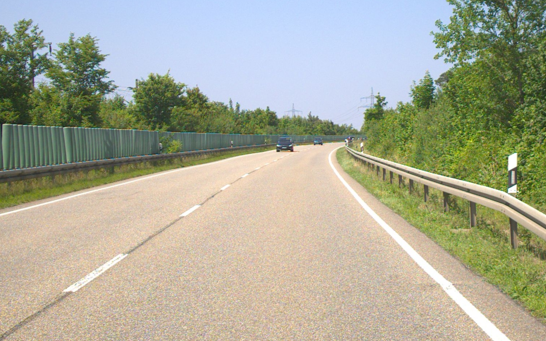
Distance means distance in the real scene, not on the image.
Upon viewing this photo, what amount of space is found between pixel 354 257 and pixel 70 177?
82.2ft

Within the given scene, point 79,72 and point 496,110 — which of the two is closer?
point 496,110

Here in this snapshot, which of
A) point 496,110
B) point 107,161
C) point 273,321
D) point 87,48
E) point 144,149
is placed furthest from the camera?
point 87,48

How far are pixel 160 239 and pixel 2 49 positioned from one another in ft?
105

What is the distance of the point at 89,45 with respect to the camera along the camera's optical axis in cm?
6238

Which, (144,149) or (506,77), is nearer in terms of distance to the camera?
(506,77)

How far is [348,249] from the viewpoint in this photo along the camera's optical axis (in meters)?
17.3

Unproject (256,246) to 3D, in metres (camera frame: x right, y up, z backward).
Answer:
(-0.23, -1.07, -17.72)

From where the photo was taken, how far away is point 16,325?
1033cm

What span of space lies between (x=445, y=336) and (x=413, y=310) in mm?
1509

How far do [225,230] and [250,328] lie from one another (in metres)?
10.5

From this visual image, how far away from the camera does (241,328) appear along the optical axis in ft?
33.6

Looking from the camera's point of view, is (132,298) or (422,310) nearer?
(422,310)

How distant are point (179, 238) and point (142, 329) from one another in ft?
29.5

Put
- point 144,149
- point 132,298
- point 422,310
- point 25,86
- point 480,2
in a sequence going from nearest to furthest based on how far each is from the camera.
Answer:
point 422,310
point 132,298
point 480,2
point 25,86
point 144,149

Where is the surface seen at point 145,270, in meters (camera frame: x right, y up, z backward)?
(-1.48, -1.15, -14.56)

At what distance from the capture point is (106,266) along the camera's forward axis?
15.0m

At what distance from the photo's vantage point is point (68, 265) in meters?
15.1

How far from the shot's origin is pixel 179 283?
13.2 meters

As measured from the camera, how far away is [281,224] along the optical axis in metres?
22.0

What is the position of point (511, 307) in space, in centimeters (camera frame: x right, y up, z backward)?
(219, -125, -1148)

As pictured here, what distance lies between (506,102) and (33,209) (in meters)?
14.9

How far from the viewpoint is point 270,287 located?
12912 mm
